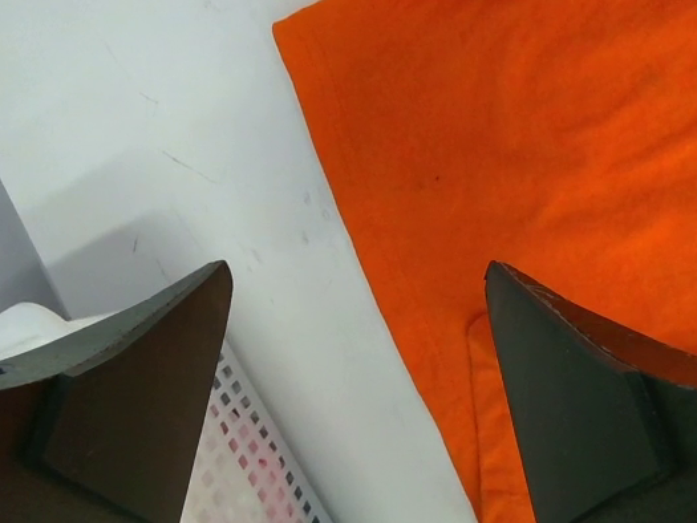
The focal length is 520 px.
Prompt: After a pan to centre the orange cloth at [551, 104] that goes twice as far as needed, on which side of centre does the orange cloth at [551, 104] end up, left or right?
Response: left

Prompt: Say the orange cloth at [551, 104] is blown leftward. Does it drift toward the edge or the middle of the image?
Response: the middle

